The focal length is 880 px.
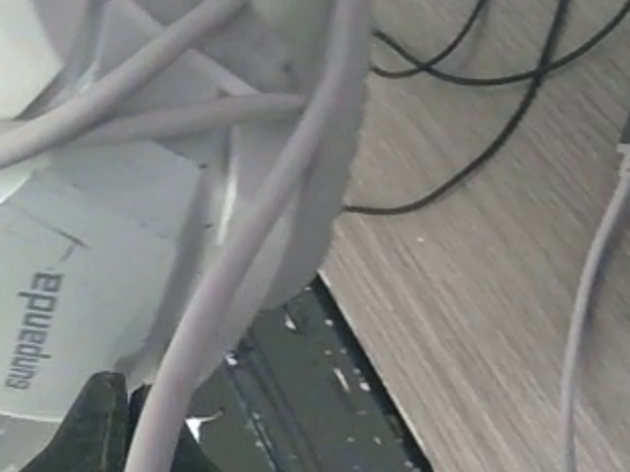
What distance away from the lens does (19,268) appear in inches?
4.82

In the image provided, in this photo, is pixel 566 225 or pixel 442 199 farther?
pixel 442 199

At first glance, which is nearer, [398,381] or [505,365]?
[505,365]

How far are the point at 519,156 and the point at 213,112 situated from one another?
241mm

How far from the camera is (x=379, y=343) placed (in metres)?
0.378

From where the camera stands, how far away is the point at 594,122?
13.32 inches

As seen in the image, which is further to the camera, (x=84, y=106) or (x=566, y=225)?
(x=566, y=225)

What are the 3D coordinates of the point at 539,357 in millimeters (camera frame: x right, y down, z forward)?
(79, 45, 337)

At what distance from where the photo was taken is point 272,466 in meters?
0.398

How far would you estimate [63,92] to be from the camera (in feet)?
0.400

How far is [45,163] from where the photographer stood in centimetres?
12.1

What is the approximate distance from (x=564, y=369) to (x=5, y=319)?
0.807 ft

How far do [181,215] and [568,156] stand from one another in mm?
237

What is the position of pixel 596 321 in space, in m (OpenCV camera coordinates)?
(0.096, 0.030, 0.328)

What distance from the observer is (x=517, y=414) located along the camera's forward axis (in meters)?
0.338

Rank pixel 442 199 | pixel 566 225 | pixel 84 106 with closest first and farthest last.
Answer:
1. pixel 84 106
2. pixel 566 225
3. pixel 442 199

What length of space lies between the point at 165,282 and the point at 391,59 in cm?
27.7

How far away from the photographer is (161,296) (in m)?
0.135

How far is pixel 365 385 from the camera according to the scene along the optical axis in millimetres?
378

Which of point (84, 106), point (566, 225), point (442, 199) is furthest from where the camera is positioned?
point (442, 199)

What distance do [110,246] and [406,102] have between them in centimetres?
27.1

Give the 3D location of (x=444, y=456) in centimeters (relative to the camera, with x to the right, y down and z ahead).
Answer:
(4.9, 8.7, 35.3)

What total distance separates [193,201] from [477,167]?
0.796ft
